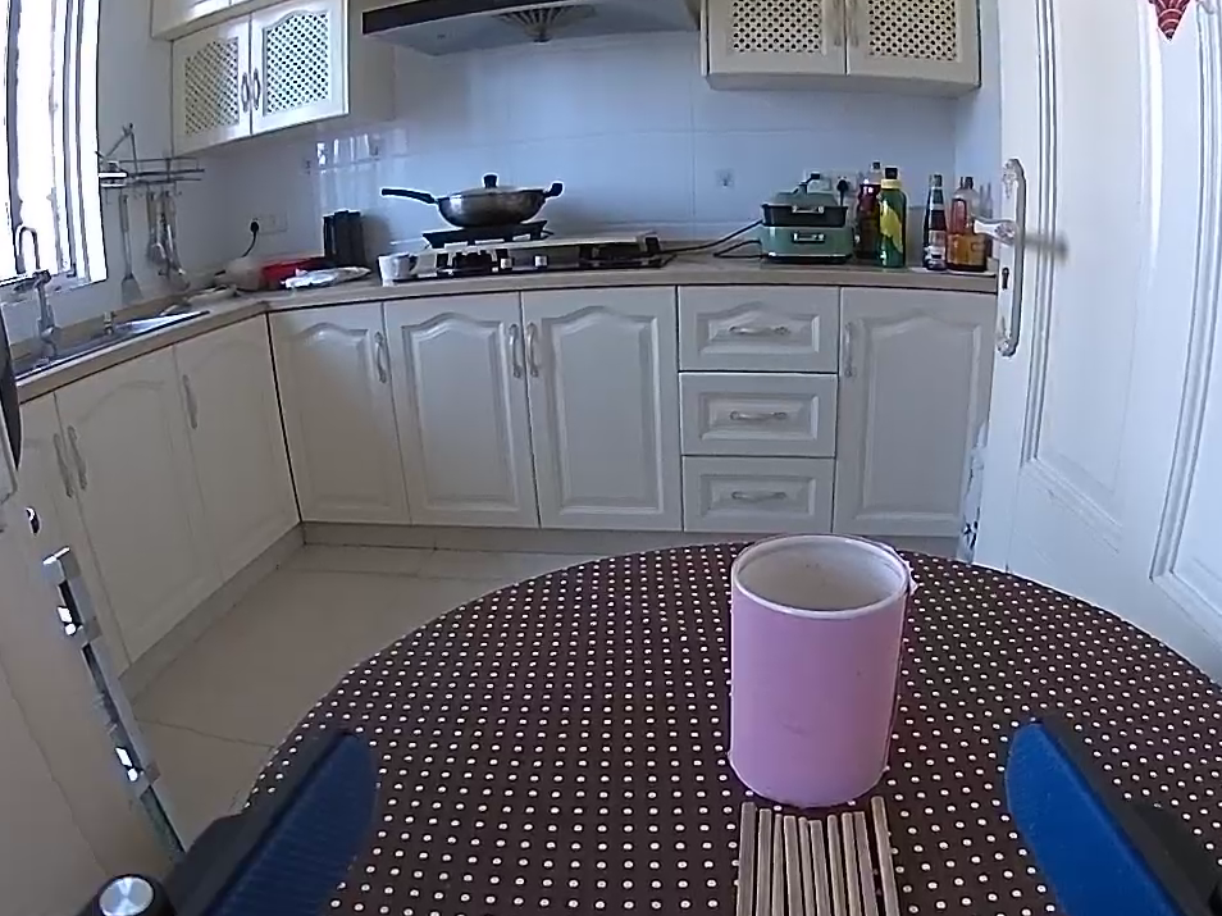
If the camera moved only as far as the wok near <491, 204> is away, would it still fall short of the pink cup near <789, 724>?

no

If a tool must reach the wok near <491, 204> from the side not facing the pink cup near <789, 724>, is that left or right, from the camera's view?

left

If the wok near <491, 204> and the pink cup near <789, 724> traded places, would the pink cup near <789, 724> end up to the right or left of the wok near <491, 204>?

left

